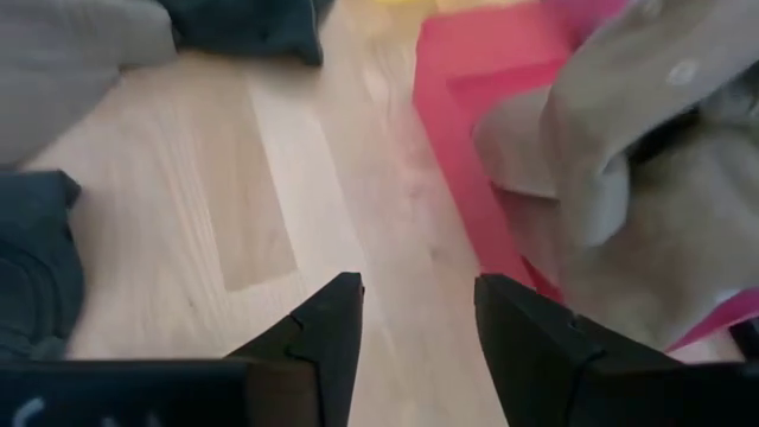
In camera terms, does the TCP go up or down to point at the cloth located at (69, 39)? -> Up.
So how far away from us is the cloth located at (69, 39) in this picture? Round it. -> 26 cm.
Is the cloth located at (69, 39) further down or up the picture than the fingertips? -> Up.
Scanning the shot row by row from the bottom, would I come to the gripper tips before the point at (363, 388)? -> No.
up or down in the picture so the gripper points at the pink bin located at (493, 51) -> Up.
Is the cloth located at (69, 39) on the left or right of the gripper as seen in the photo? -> Left.
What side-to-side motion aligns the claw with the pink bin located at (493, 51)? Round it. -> 8 cm right.
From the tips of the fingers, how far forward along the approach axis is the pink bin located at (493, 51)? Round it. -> 26 cm.
